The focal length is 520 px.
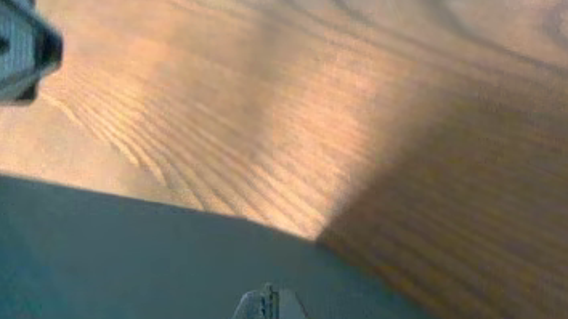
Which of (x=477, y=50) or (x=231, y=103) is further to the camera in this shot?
(x=231, y=103)

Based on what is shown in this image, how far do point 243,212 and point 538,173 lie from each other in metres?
0.25

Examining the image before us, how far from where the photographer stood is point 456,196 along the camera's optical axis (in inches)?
14.01

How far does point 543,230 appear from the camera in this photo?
0.32 meters

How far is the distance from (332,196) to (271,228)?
6.2 centimetres

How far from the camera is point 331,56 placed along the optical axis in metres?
0.46

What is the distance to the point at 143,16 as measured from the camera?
0.69 m

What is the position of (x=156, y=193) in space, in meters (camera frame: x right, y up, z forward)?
(-0.138, -0.036, 0.559)

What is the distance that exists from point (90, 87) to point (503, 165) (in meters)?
0.57

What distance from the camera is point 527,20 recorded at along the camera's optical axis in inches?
14.14

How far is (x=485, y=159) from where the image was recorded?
13.82 inches

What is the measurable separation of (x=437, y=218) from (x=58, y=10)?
30.56 inches

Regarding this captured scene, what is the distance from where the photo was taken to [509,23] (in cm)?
36.6

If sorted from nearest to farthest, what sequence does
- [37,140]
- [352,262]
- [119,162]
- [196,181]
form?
[352,262] < [196,181] < [119,162] < [37,140]

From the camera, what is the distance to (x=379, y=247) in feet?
1.25

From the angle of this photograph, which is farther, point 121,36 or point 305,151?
point 121,36

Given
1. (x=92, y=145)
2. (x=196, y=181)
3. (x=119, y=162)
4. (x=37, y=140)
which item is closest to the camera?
(x=196, y=181)

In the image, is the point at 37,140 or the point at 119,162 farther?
the point at 37,140

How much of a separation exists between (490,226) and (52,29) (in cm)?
27.8

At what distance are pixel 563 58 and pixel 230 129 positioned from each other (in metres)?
0.30

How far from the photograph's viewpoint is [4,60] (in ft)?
0.74

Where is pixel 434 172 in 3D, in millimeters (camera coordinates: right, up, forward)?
(105, -9, 370)

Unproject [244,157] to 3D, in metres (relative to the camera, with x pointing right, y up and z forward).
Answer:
(-0.037, 0.002, 0.492)
